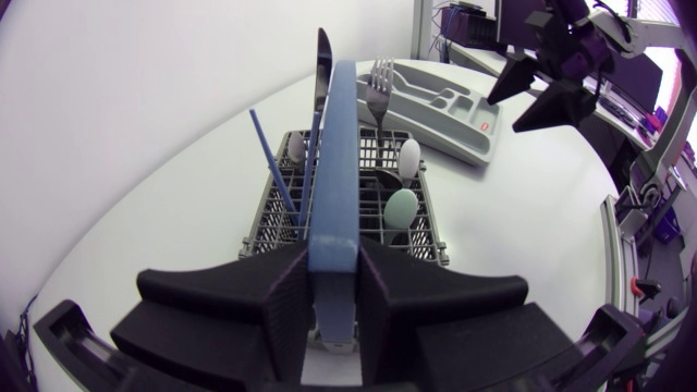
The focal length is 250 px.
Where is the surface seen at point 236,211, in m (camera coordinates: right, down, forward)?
(-0.157, 0.053, 0.358)

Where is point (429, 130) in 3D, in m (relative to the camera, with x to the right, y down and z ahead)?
(0.161, -0.084, 0.409)

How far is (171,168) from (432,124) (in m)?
0.56

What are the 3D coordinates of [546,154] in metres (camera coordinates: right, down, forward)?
(0.486, -0.055, 0.423)

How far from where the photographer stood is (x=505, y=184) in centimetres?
36.8

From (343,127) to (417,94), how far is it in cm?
53.7

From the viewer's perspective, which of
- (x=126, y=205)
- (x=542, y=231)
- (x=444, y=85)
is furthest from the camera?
(x=444, y=85)

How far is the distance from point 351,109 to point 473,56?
3.906ft

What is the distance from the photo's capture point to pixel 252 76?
0.59m

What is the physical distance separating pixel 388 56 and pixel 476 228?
107.4 cm

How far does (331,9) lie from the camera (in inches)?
27.42

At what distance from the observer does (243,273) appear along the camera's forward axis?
55 mm

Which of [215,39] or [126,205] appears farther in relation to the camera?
[215,39]

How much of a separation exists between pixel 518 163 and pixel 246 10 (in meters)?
0.71

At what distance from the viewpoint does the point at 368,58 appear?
39.38 inches

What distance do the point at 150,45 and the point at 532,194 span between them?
0.78 metres

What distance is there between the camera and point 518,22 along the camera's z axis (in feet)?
2.62

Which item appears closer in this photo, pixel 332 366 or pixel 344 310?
pixel 344 310

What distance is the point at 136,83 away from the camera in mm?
343

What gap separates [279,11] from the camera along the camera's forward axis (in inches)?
21.67

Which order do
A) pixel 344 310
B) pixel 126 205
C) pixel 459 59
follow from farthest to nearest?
pixel 459 59 → pixel 126 205 → pixel 344 310

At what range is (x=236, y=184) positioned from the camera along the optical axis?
40.1 cm
